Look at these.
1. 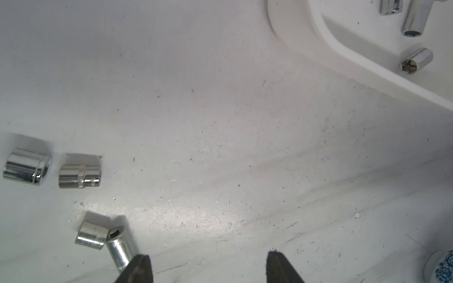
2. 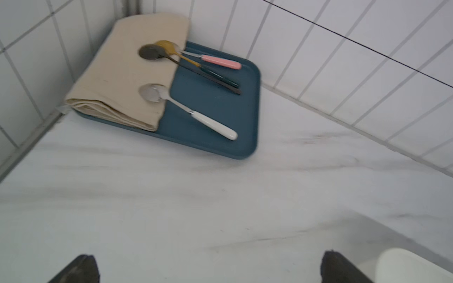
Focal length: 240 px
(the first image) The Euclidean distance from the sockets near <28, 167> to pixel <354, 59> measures 22.4 cm.
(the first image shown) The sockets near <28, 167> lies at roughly 14.2 cm from the camera.
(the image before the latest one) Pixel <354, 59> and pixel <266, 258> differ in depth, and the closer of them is pixel <354, 59>.
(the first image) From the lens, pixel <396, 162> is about 31.3 cm away.
